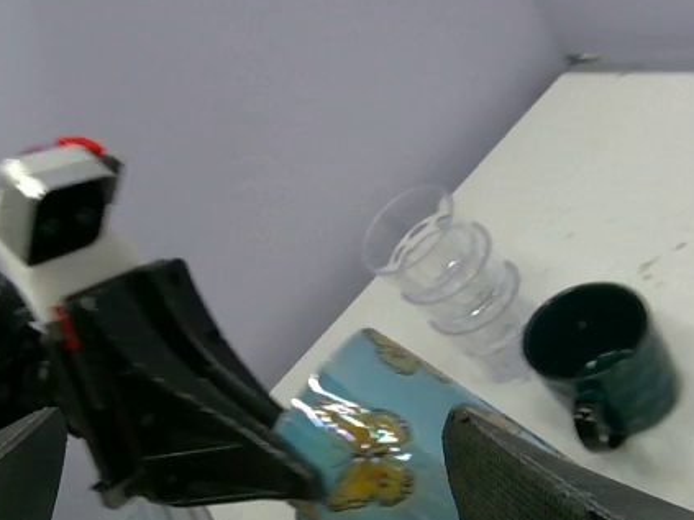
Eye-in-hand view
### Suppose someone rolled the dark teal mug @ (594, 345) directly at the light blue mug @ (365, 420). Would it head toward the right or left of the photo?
Left.

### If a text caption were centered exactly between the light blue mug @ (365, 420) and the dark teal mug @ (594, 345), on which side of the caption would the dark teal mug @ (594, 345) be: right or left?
Right.

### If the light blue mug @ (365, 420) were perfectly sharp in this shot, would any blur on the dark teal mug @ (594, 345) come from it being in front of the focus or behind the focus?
Behind the focus.

